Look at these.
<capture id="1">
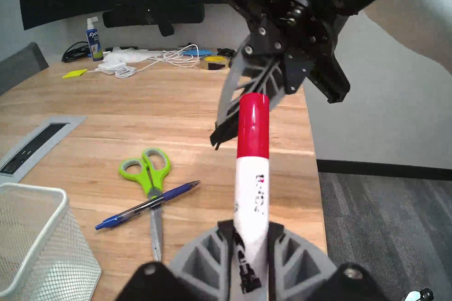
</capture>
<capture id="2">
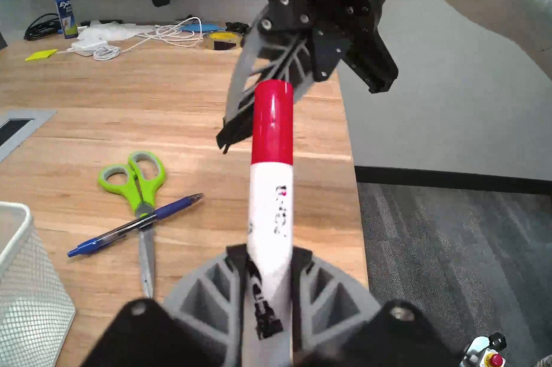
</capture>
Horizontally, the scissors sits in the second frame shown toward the left.
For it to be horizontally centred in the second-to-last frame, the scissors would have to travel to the right.
